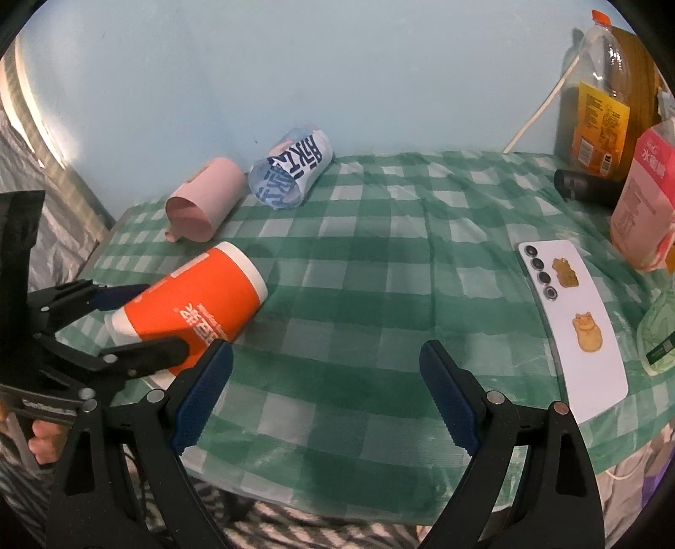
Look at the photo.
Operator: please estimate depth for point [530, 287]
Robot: Around 160 millimetres.
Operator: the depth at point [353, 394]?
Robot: It's 153 millimetres away.
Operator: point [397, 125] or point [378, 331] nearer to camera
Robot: Point [378, 331], I think.
